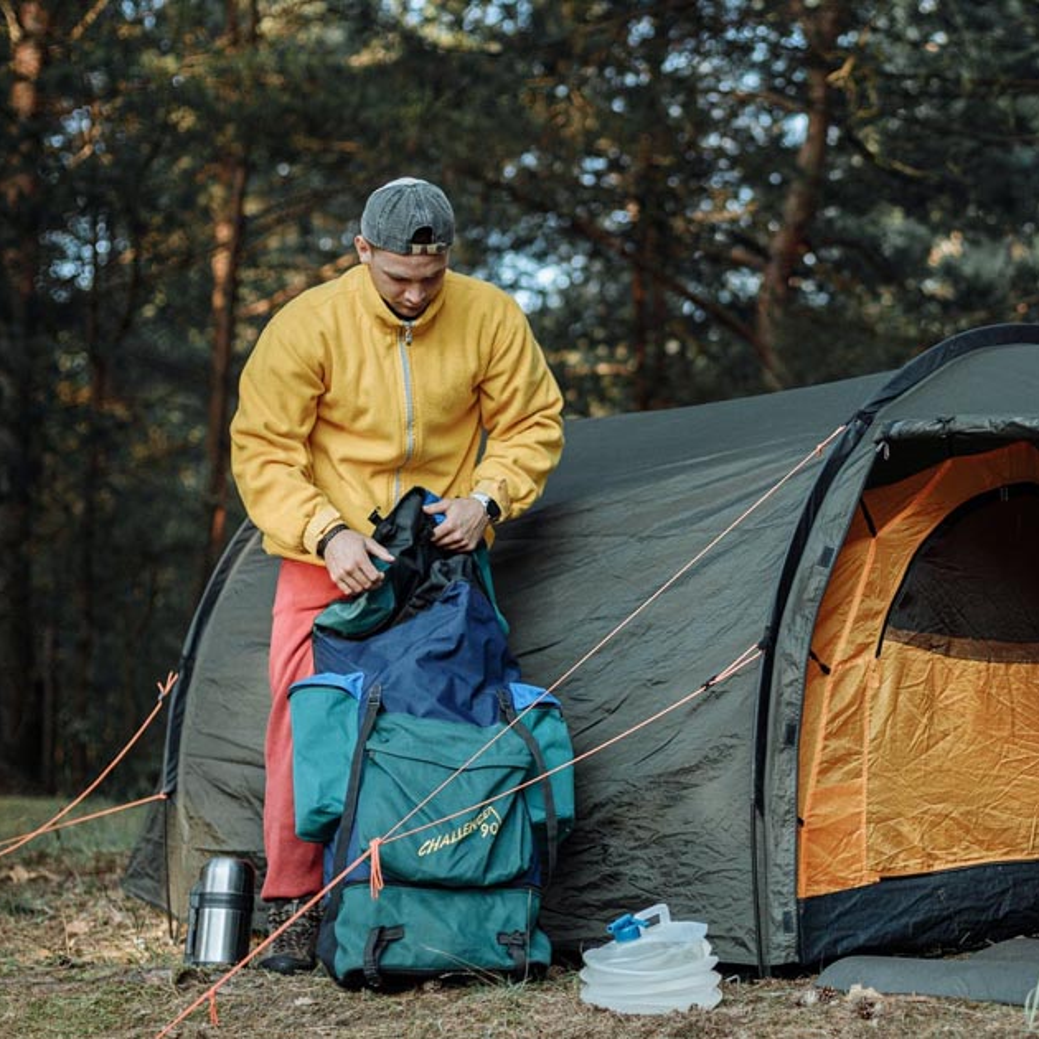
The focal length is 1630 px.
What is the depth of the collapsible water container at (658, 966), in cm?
413.3
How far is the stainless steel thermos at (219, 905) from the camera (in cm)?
454.7
